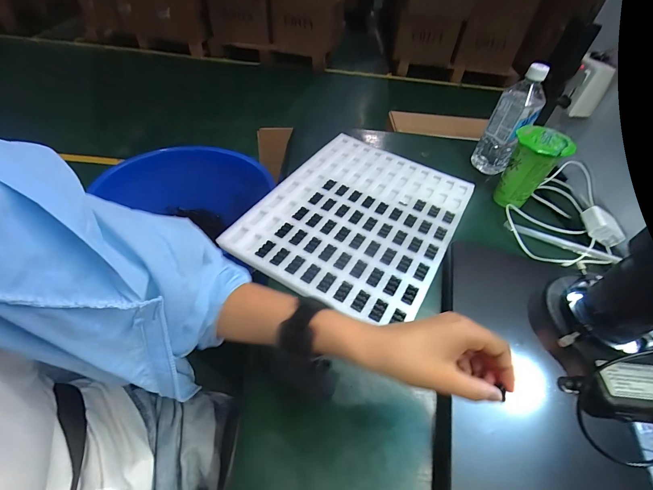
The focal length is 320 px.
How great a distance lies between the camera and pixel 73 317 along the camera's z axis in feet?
0.62

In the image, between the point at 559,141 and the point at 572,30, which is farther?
the point at 572,30

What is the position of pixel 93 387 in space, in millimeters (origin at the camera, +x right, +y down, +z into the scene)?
(-276, 169, 375)

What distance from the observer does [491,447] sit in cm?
30.7

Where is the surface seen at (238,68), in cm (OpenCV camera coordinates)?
(-68.4, -137.8, 246.8)

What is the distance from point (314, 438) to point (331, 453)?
0.02 m

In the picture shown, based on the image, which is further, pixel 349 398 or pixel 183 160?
pixel 183 160

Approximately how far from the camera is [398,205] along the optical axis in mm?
549

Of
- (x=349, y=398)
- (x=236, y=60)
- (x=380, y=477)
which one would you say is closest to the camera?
(x=380, y=477)

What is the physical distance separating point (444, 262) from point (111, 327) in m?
0.41

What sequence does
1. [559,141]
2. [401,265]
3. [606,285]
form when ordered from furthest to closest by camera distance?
[559,141]
[401,265]
[606,285]

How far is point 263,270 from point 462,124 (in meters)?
1.03

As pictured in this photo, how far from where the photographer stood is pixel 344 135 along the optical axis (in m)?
0.67

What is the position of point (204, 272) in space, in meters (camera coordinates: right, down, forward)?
(-0.118, 0.026, 0.306)

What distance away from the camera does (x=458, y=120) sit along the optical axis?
1145 mm

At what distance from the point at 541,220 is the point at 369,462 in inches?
19.78

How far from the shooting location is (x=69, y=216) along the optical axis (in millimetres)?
177

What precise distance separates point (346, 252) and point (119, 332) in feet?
0.99

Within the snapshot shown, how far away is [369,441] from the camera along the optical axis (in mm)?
318

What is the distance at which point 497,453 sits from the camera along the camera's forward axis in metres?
0.30

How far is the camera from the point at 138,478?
311 millimetres

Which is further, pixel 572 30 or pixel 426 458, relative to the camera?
pixel 572 30

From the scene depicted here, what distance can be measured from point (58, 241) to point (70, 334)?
0.06m
